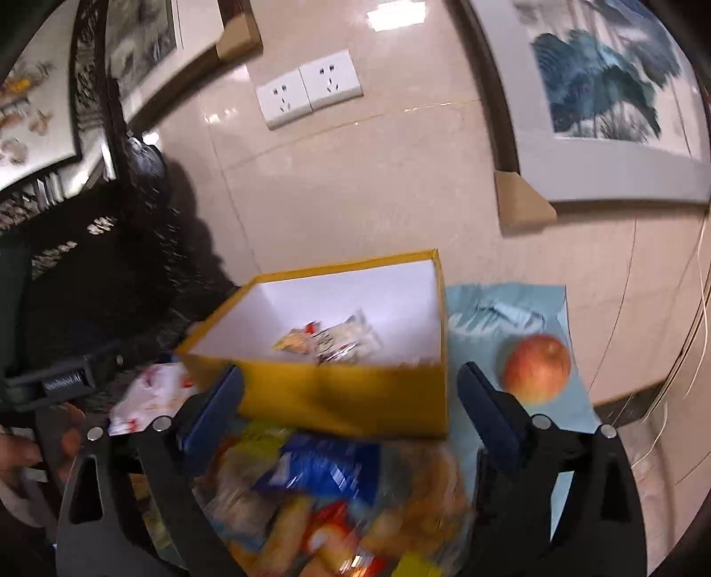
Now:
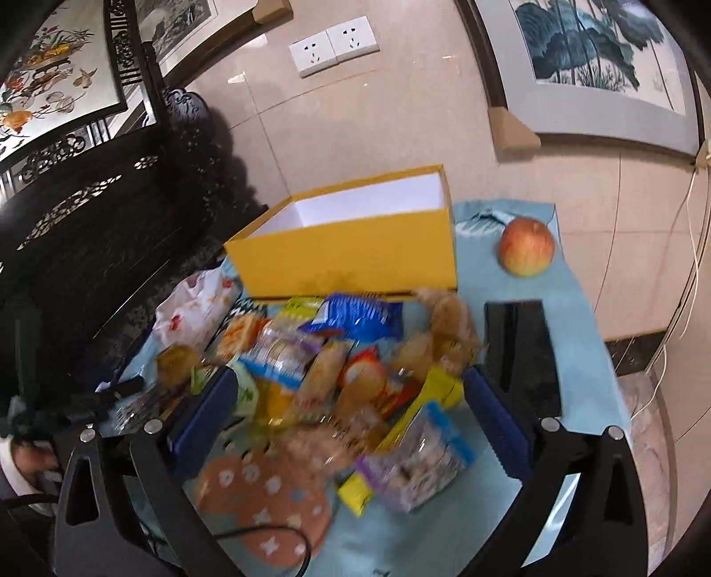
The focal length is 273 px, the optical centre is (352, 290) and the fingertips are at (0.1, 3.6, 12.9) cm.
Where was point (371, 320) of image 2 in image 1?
[340, 483]
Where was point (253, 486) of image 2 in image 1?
out of view
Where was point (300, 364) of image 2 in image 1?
[260, 527]
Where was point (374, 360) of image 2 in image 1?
[341, 528]
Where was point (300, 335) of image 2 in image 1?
[258, 493]
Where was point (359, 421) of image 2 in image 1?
out of view
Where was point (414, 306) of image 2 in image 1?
[392, 459]
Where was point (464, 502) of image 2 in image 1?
out of view
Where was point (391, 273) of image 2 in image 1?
[366, 420]
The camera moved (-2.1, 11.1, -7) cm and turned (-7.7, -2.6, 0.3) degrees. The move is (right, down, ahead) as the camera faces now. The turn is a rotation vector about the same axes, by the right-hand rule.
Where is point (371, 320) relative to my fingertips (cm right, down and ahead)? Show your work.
In image 1: (340, 483)
Lens distortion: too large to triangulate
Depth by eye ≈ 29.1 cm
Right of the camera = (x - centre x) · depth / focal length = (371 - 352) · 29.1 / 273 = 2.0 cm
Down from the camera = (y - centre y) · depth / focal length = (320 - 290) · 29.1 / 273 = 3.2 cm
From the fingertips = (right, down, depth) - fingertips = (2.0, 3.2, 29.1) - (0.1, 3.6, 12.9) = (1.9, -0.4, 16.2) cm
Would closing now pinch that exact spot? no
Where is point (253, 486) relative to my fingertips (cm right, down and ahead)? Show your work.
In image 1: out of view, so can't triangulate
Depth by eye ≈ 19.7 cm
Right of the camera ≈ -9.4 cm
Down from the camera ≈ 18.7 cm
From the fingertips = (right, down, depth) - fingertips = (-9.4, 18.7, 19.7) - (0.1, 3.6, 12.9) = (-9.5, 15.1, 6.8) cm
Would closing now pinch that exact spot? no
